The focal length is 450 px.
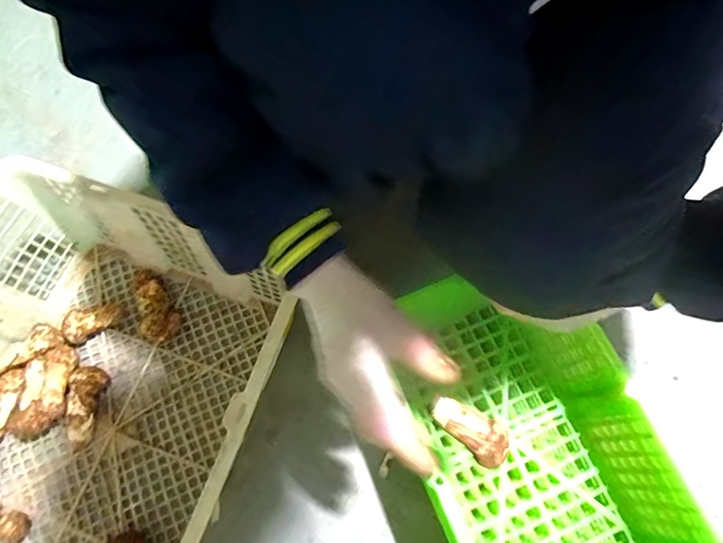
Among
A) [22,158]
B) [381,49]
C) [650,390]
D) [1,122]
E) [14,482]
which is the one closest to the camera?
[381,49]

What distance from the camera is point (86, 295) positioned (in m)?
0.585

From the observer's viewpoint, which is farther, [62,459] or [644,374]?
[644,374]

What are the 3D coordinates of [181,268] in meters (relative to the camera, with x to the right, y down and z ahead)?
(-0.234, -0.004, 0.585)

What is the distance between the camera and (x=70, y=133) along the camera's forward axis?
656mm

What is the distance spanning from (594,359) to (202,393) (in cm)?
45.0

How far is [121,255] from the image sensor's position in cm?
60.7

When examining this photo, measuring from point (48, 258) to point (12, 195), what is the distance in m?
0.098

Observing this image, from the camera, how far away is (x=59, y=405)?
51.3cm

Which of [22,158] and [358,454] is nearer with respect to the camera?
[22,158]

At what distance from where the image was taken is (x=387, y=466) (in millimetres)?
523

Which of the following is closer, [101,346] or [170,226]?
[170,226]

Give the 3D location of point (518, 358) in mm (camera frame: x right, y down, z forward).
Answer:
(189, 105, 539)

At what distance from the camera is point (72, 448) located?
0.526m

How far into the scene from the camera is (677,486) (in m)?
0.412

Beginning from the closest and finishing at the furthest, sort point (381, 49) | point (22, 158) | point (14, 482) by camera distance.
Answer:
point (381, 49), point (22, 158), point (14, 482)

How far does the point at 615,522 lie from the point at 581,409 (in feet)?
0.385

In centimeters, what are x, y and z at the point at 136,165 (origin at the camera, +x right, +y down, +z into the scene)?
(-32.6, -15.3, 65.0)

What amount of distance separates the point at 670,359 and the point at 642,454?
19.9cm

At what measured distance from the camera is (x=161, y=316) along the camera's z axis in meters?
0.550

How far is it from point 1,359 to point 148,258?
19.1 cm

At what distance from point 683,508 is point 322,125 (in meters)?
0.467

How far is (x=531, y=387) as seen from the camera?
52.6cm
